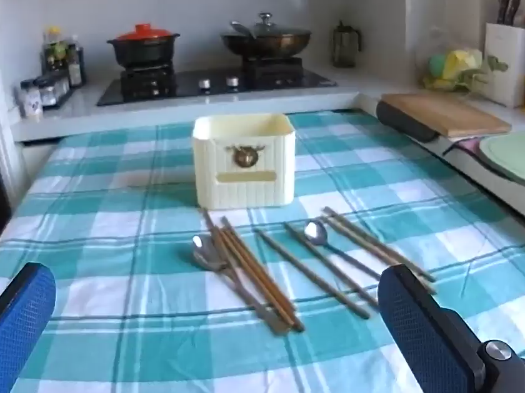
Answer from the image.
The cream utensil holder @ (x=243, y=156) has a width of 16.1cm.
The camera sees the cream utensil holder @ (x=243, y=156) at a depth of 59.7cm.
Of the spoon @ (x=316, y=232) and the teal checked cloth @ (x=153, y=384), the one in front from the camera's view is the teal checked cloth.
